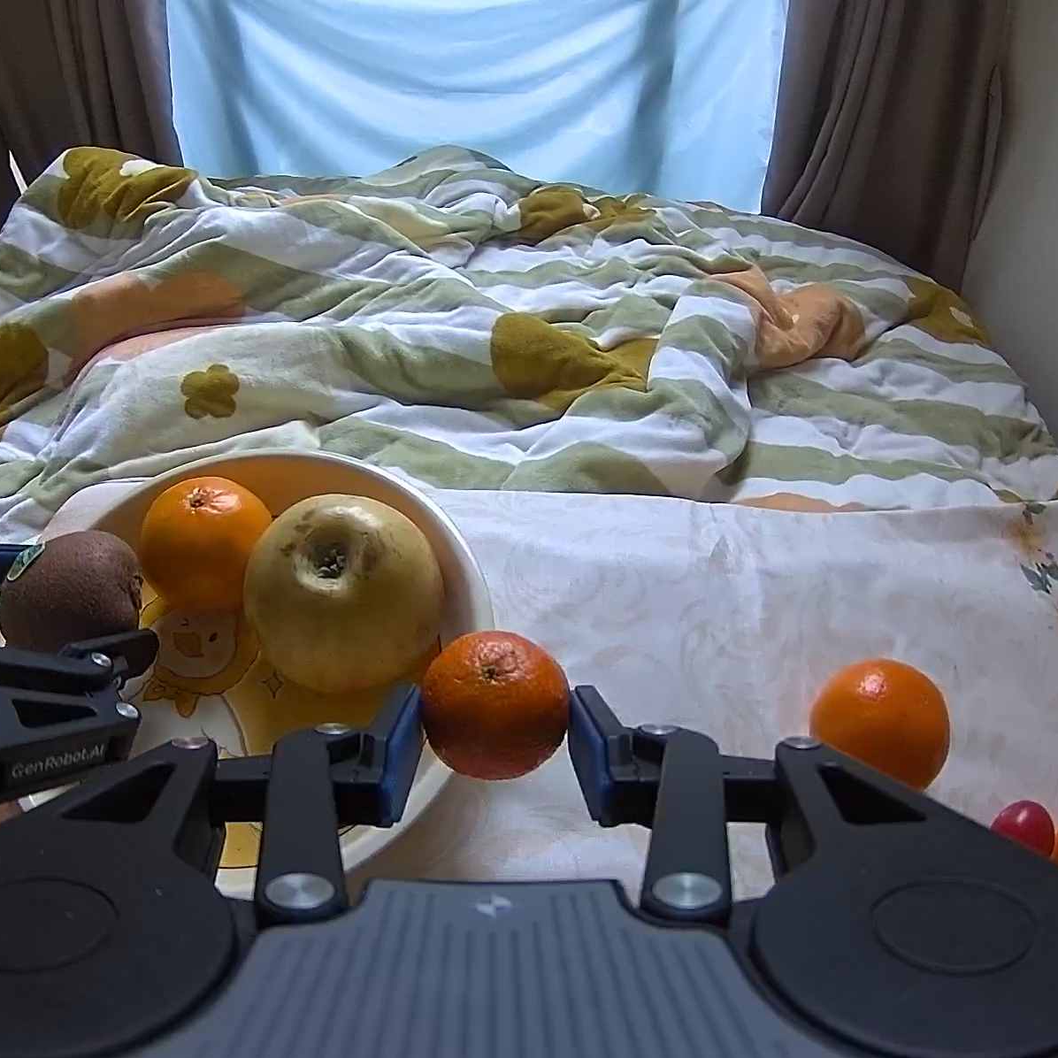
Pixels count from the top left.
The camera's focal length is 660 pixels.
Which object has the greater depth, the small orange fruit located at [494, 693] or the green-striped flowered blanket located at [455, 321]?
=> The green-striped flowered blanket
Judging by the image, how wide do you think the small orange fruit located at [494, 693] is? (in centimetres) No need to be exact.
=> 3 cm
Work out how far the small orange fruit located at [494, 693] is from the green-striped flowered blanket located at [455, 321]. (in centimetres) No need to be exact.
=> 60 cm
